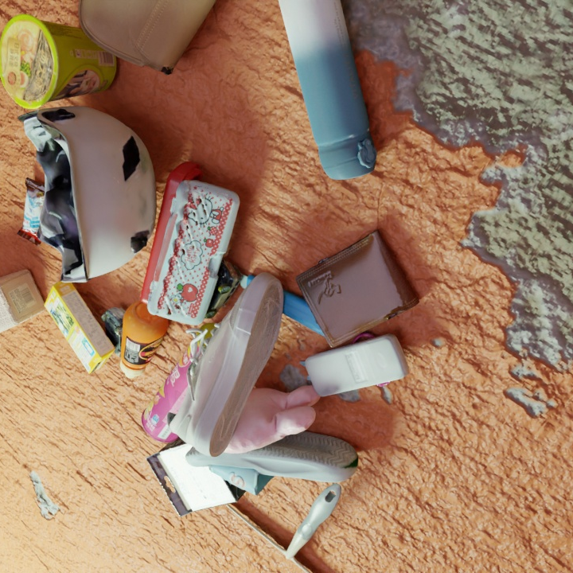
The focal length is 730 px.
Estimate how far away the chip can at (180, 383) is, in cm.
106.6
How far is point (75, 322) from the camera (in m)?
1.15
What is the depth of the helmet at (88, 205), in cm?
95.4
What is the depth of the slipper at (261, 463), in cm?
100.9
